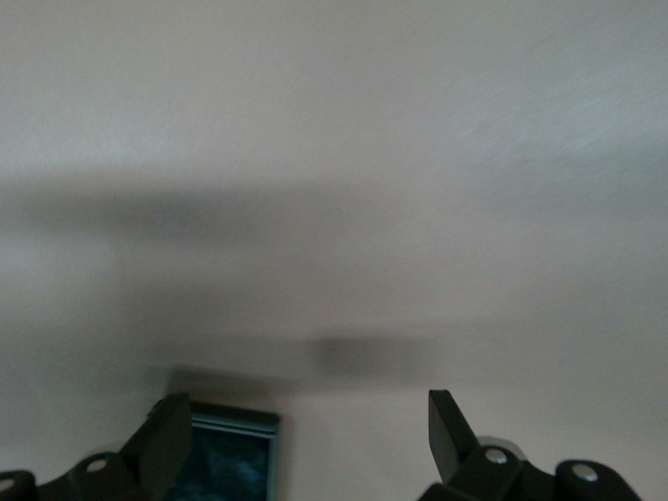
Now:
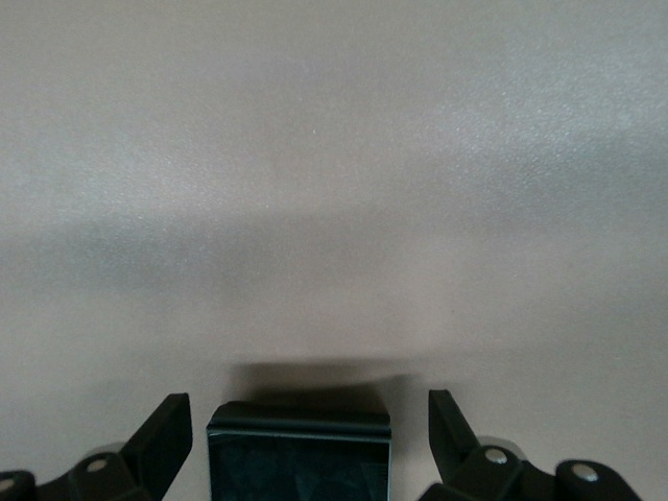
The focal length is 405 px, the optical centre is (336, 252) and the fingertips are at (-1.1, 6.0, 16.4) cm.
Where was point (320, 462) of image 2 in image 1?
[225, 447]
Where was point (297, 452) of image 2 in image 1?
[209, 438]
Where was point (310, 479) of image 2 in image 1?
[218, 458]
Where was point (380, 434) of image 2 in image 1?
[266, 431]
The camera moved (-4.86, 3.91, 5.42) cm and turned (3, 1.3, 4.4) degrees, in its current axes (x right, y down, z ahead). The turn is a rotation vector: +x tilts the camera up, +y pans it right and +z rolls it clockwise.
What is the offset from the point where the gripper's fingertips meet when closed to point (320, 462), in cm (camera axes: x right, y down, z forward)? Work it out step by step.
Match in image 1: (225, 447)
Lens distortion: small
With the camera's turn undone = (225, 447) rotated by (-3, -1.3, -4.4) degrees = (228, 484)
Disparity in x = 228 - 320 = -92 px
Pixels from centre = 228 - 336 = -108 px
Depth = (focal length · move right - pixels from centre · move ahead) / disparity = (405 · (-4.86) - (-108) · 5.42) / (-92) = (-1968.3 - (-585.36)) / (-92) = -1382.94 / (-92) = 15.0 cm
Right of the camera = (x - centre x) · depth / focal length = (320 - 336) · 15.0 / 405 = -0.6 cm
Down from the camera = (y - centre y) · depth / focal length = (462 - 252) · 15.0 / 405 = 7.8 cm
Offset = (right, down, depth) - fingertips = (-0.6, 7.8, 15.0) - (-1.1, 6.0, 16.4) = (0.5, 1.8, -1.4) cm
Would closing now pinch that exact spot? maybe
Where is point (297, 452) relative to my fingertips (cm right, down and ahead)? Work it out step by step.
Match in image 1: (209, 438)
Lens distortion: small
With the camera's turn undone = (209, 438) rotated by (-3, -1.3, -4.4) degrees = (211, 476)
Disparity in x = 211 - 297 = -86 px
Pixels from centre = 211 - 336 = -125 px
Depth = (focal length · move right - pixels from centre · move ahead) / disparity = (405 · (-4.86) - (-125) · 5.42) / (-86) = (-1968.3 - (-677.5)) / (-86) = -1290.8 / (-86) = 15.0 cm
Right of the camera = (x - centre x) · depth / focal length = (297 - 336) · 15.0 / 405 = -1.4 cm
Down from the camera = (y - centre y) · depth / focal length = (452 - 252) · 15.0 / 405 = 7.4 cm
Offset = (right, down, depth) - fingertips = (-1.4, 7.4, 15.0) - (-1.1, 6.0, 16.4) = (-0.3, 1.4, -1.4) cm
Would closing now pinch that exact spot? maybe
